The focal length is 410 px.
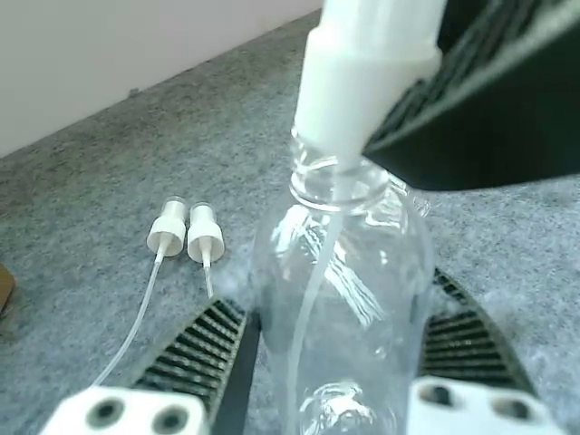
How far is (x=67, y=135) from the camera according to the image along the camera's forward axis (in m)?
0.409

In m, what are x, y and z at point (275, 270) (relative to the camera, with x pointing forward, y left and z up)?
(0.091, 0.003, -0.012)

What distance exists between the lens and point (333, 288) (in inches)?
3.41

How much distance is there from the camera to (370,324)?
0.090 metres

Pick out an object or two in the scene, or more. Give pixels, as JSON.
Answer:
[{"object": "clear bottle", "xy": [349, 291]}]

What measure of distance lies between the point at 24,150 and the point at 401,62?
0.435 metres

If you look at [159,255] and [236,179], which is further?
[236,179]

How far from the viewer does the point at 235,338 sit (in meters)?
0.095

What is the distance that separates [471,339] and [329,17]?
69 mm

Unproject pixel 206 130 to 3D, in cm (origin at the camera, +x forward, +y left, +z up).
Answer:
(38.1, 7.8, 8.0)

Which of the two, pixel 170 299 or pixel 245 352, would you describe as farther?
pixel 170 299

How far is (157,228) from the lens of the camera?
26.0cm

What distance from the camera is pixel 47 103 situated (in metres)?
0.406

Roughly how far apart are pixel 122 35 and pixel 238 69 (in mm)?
124

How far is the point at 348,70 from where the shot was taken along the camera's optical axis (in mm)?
67

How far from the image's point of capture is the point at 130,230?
0.967ft

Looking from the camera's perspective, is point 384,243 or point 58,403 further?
point 58,403

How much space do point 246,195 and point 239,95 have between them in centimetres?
16.0
